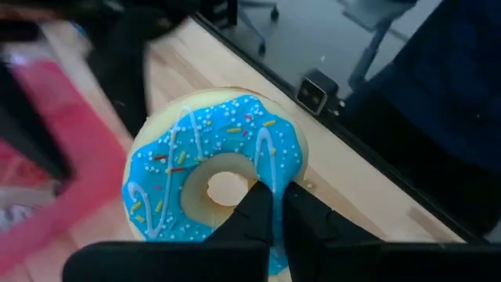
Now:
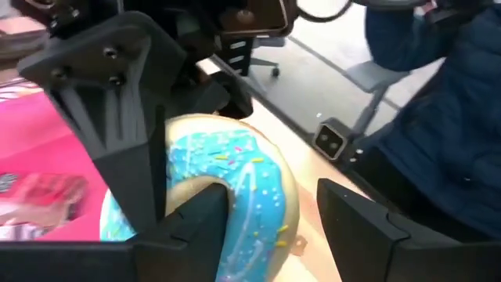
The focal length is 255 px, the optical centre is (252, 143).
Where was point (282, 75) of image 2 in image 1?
[281, 17]
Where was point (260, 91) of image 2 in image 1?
[256, 41]
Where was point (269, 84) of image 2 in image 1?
[269, 29]
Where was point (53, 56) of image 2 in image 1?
moved
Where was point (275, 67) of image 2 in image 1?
[274, 8]
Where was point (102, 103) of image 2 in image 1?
moved
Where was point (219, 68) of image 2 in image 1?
[196, 22]
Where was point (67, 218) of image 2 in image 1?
[54, 196]
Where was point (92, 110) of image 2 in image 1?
moved
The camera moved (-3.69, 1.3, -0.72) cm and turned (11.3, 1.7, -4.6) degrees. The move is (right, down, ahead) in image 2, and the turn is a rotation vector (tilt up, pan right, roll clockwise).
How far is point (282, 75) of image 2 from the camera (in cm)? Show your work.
Same point in image 1: (281, 17)
Lens distortion: small
With the camera's turn undone = (281, 17) rotated by (-11.3, -1.7, 4.6) degrees = (279, 77)
Disparity in x = 279 - 282 = -3 px, too small to triangulate
Depth by eye ≈ 200.0 cm
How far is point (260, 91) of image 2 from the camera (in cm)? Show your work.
Same point in image 1: (256, 41)
Lens distortion: small
With the camera's turn undone = (256, 41) rotated by (-11.3, -1.7, 4.6) degrees = (254, 96)
Disparity in x = 254 - 260 = -6 px, too small to triangulate
Depth by eye ≈ 181.4 cm
